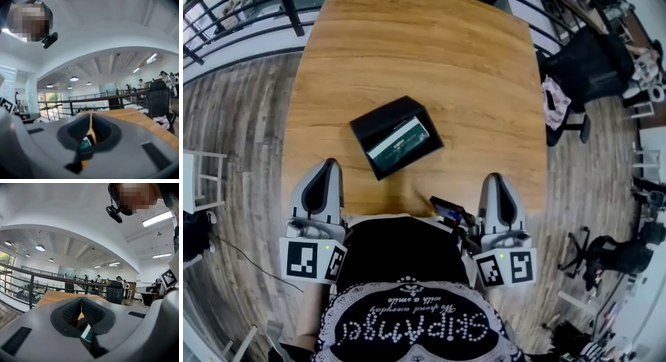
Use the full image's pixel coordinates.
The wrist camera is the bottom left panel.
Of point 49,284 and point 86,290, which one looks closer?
point 86,290

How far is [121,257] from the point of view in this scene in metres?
2.05

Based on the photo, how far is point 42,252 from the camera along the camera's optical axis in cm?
421.2

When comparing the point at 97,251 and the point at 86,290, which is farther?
the point at 97,251

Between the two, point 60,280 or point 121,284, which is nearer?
point 60,280

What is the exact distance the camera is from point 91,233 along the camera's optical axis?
136.5 cm

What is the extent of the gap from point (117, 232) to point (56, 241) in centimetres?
431.6

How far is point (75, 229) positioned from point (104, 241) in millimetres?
963

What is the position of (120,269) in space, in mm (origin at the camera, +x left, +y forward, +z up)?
(-3190, 5248, 300)

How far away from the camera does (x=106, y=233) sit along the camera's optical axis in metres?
1.71

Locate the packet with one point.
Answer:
(87, 335)

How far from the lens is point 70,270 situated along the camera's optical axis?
596.6cm

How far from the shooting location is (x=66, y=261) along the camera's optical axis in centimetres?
552.5

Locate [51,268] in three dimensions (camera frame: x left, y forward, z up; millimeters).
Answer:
(4240, 4952, 413)

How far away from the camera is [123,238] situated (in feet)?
7.86

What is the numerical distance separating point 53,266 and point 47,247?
7.163ft

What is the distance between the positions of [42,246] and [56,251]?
3202mm

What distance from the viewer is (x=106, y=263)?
5774mm
